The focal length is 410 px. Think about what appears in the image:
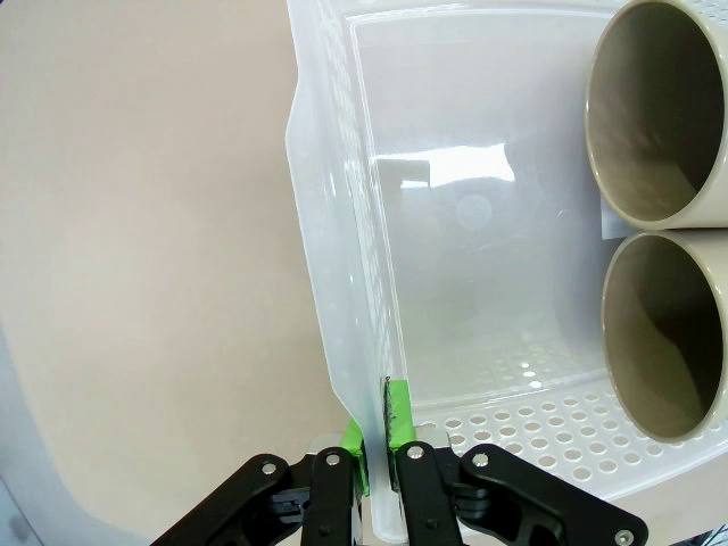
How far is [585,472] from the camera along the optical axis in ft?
0.482

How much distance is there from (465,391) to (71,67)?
1.182ft

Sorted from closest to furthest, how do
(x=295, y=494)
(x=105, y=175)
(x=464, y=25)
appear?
(x=295, y=494) → (x=464, y=25) → (x=105, y=175)

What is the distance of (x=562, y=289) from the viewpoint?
0.201 metres

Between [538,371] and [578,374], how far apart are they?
0.025m

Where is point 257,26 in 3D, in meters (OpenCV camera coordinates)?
(-0.060, -0.144, 0.200)

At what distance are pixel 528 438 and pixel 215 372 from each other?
0.630ft

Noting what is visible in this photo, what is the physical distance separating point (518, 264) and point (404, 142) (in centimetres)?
8.5

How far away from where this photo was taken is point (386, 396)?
130mm

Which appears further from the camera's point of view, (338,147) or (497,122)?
(497,122)

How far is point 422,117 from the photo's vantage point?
0.194 meters

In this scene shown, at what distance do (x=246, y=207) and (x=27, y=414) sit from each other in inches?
14.56

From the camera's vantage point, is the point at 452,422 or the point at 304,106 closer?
the point at 304,106

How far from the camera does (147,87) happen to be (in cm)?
22.0

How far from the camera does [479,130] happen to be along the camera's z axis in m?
0.190

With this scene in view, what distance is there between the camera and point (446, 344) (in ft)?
0.718

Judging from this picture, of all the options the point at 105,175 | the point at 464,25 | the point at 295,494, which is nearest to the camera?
the point at 295,494

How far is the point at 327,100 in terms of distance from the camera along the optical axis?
100 mm

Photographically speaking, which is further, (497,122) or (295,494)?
(497,122)

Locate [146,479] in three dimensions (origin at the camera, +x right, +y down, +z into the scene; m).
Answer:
(-0.190, 0.176, 0.297)

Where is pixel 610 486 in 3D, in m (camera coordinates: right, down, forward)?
(0.104, 0.087, 0.136)

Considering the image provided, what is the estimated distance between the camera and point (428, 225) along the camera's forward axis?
8.11 inches

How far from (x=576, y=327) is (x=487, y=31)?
164 millimetres
